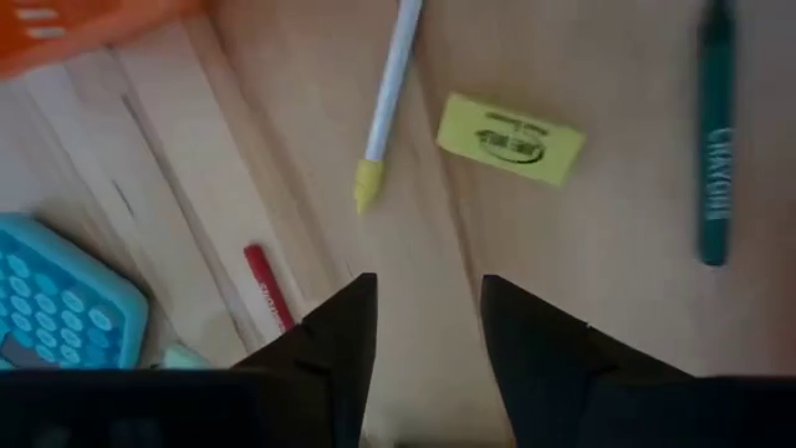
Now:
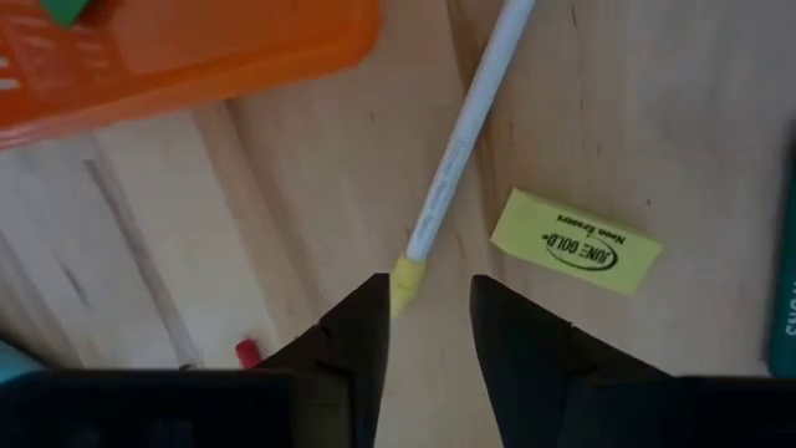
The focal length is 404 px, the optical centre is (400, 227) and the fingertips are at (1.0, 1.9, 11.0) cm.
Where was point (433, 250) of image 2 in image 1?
[388, 152]
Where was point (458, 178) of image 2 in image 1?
[399, 91]
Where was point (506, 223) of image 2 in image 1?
[447, 125]
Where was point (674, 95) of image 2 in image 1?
out of view
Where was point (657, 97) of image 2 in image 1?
out of view
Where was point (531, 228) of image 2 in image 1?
[467, 126]
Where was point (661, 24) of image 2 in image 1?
out of view
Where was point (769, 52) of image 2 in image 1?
out of view
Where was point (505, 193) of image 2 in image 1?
[443, 95]
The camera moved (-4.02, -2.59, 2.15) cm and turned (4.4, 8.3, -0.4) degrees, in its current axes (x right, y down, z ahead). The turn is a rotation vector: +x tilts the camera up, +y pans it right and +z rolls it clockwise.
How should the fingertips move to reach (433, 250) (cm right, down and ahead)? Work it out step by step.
In image 1: (388, 152)
Lens distortion: small
Without the rotation = (388, 152) rotated by (-4.4, -8.3, 0.4) degrees = (330, 183)
Disparity in x = 330 - 433 = -103 px
Pixels from centre = 330 - 400 = -70 px
Depth = (focal length * move right - pixels from centre * move ahead) / disparity = (404 * (-4.02) - (-70) * 2.15) / (-103) = (-1624.08 - (-150.5)) / (-103) = -1473.58 / (-103) = 14.3 cm
Right of the camera = (x - centre x) * depth / focal length = (433 - 400) * 14.3 / 404 = 1.2 cm
Down from the camera = (y - centre y) * depth / focal length = (250 - 227) * 14.3 / 404 = 0.8 cm
Offset = (right, down, depth) - fingertips = (1.2, 0.8, 14.3) - (1.0, 1.9, 11.0) = (0.2, -1.1, 3.3) cm
Would closing now pinch that exact spot? no
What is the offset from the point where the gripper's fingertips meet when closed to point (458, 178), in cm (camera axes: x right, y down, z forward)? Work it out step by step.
In image 1: (399, 91)
Lens distortion: small
Without the rotation = (399, 91) rotated by (-4.4, -8.3, 0.4) degrees = (342, 123)
Disparity in x = 342 - 458 = -116 px
Pixels from centre = 342 - 400 = -58 px
Depth = (focal length * move right - pixels from centre * move ahead) / disparity = (404 * (-4.02) - (-58) * 2.15) / (-116) = (-1624.08 - (-124.7)) / (-116) = -1499.38 / (-116) = 12.9 cm
Right of the camera = (x - centre x) * depth / focal length = (458 - 400) * 12.9 / 404 = 1.9 cm
Down from the camera = (y - centre y) * depth / focal length = (178 - 227) * 12.9 / 404 = -1.6 cm
Offset = (right, down, depth) - fingertips = (1.9, -1.6, 12.9) - (1.0, 1.9, 11.0) = (0.9, -3.5, 1.9) cm
Would closing now pinch that exact spot? no
